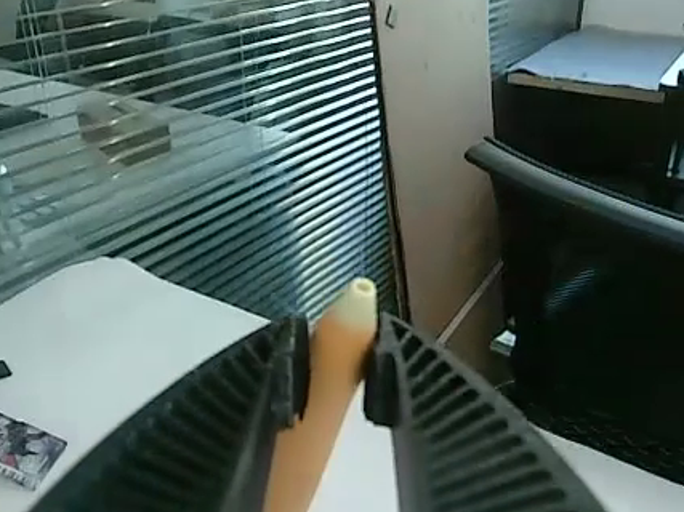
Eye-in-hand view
Seen from the camera, of the spot at pixel (617, 138) and the spot at pixel (44, 100) the further one is the spot at pixel (617, 138).
Of the spot at pixel (466, 207) and the spot at pixel (660, 258), the one sitting further away is the spot at pixel (466, 207).
Given the spot at pixel (260, 5) and the spot at pixel (0, 418), the farther one from the lens is the spot at pixel (260, 5).
The range from the camera to the spot at pixel (649, 106) is 155.1 cm.
